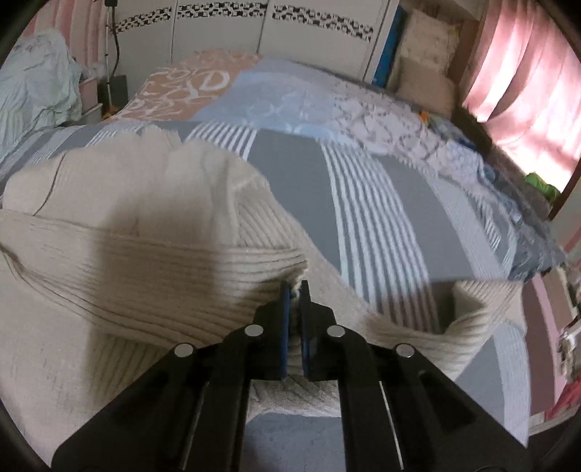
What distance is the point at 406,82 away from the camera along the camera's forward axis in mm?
1513

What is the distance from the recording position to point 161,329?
0.099m

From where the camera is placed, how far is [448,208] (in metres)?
0.262

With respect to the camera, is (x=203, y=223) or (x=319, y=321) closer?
(x=319, y=321)

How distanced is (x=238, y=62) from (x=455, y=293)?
58.10 inches

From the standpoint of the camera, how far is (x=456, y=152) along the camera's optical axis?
83.2 centimetres

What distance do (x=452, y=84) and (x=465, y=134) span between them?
59.1cm

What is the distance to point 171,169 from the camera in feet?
0.591

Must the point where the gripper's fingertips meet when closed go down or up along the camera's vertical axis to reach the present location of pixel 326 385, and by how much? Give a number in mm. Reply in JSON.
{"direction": "down", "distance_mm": 43}

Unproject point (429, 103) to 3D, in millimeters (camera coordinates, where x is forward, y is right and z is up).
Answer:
(1509, 1268, 1186)

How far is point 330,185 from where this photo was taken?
0.227 meters

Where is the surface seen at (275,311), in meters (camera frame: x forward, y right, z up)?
(0.093, -0.007, -0.034)

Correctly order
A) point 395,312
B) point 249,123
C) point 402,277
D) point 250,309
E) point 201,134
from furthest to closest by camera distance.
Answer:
1. point 249,123
2. point 201,134
3. point 402,277
4. point 395,312
5. point 250,309

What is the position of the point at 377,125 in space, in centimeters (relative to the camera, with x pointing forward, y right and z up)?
(77.5, 34.4, 42.8)

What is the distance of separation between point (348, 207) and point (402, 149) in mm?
719

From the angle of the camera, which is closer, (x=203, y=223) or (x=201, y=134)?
(x=203, y=223)

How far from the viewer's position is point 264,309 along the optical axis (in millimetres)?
95

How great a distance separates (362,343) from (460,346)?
70 millimetres

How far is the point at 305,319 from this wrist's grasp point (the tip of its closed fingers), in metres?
0.040

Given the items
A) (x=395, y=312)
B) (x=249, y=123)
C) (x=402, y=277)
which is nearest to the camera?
(x=395, y=312)

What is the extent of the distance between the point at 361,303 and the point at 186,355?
0.383 ft

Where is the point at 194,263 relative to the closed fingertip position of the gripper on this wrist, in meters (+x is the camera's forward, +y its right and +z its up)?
(0.004, -0.063, 0.017)

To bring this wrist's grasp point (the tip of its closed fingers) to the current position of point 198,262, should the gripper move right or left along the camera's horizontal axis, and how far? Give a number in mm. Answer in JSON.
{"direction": "left", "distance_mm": 60}

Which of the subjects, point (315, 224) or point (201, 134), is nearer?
point (315, 224)

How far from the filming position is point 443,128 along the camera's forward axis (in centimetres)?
138.6

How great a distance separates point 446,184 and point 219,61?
1.368 meters

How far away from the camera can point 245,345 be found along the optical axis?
0.069 meters
